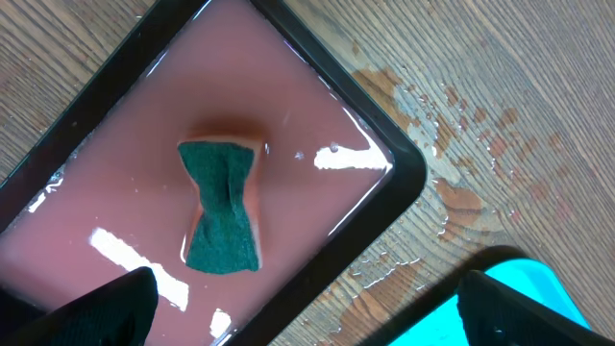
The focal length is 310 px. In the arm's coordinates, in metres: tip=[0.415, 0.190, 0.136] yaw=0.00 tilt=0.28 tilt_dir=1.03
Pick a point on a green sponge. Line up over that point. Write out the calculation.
Green sponge: at (223, 208)
Where the gripper would land: (280, 181)
Offset right in the picture ≈ -0.037 m
Offset up in the picture ≈ -0.011 m
Picture right, in the arm's axes = (cos(yaw), sin(yaw)) = (cos(0.00), sin(0.00)) = (1.000, 0.000)
Picture up, in the arm's axes = (-sin(yaw), cos(yaw)) = (0.000, 1.000)
Move = offset right × picture right + offset up × picture up = -0.037 × (1.000, 0.000) + (-0.011) × (0.000, 1.000) = (-0.037, -0.011) m
Goal = tip + move = (0.415, 0.190) + (-0.037, -0.011) = (0.378, 0.179) m
Distance to move = √((-0.037)² + (-0.011)²) = 0.039 m
Already lined up (within 0.02 m)? 0.039 ≥ 0.02, so no
